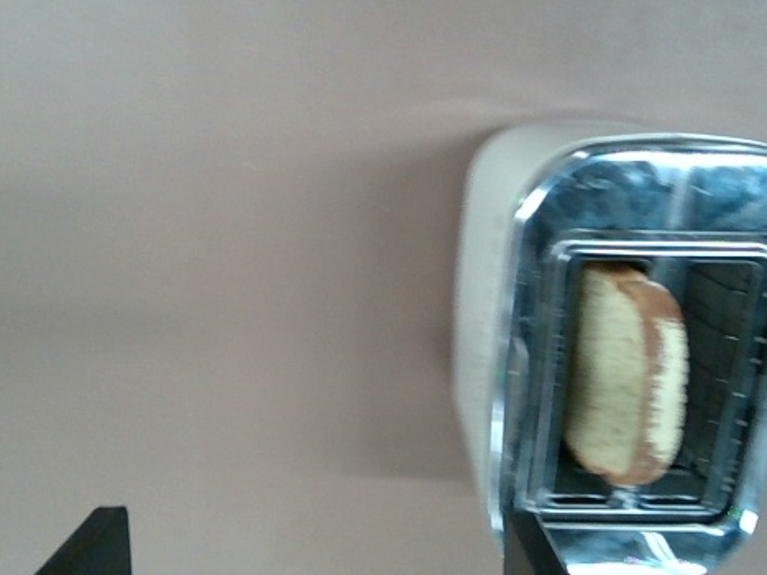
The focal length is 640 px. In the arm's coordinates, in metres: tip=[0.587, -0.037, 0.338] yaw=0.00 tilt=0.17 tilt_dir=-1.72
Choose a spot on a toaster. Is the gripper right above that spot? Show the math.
Toaster: at (657, 174)
Where the gripper would land: (357, 248)
Error right in the picture ≈ 0.145 m
Error up in the picture ≈ 0.072 m
Picture right, in the arm's axes = (cos(yaw), sin(yaw)) = (cos(0.00), sin(0.00)) = (1.000, 0.000)
Picture up, in the arm's axes = (-sin(yaw), cos(yaw)) = (0.000, 1.000)
Move = error right × picture right + error up × picture up = 0.145 × (1.000, 0.000) + 0.072 × (0.000, 1.000) = (0.145, 0.072) m
New position = tip + move = (0.587, -0.037) + (0.145, 0.072) = (0.732, 0.035) m
Distance to move = √(0.145² + 0.072²) = 0.162 m
Lined up (within 0.02 m)? 0.162 ≥ 0.02, so no
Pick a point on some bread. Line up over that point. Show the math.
Bread: at (624, 373)
Where the gripper would land: (357, 248)
Error right in the picture ≈ 0.132 m
Error up in the picture ≈ -0.019 m
Picture right, in the arm's axes = (cos(yaw), sin(yaw)) = (cos(0.00), sin(0.00)) = (1.000, 0.000)
Picture up, in the arm's axes = (-sin(yaw), cos(yaw)) = (0.000, 1.000)
Move = error right × picture right + error up × picture up = 0.132 × (1.000, 0.000) + (-0.019) × (0.000, 1.000) = (0.132, -0.019) m
New position = tip + move = (0.587, -0.037) + (0.132, -0.019) = (0.719, -0.056) m
Distance to move = √(0.132² + (-0.019)²) = 0.133 m
Lined up before moving (within 0.02 m)? 0.133 ≥ 0.02, so no
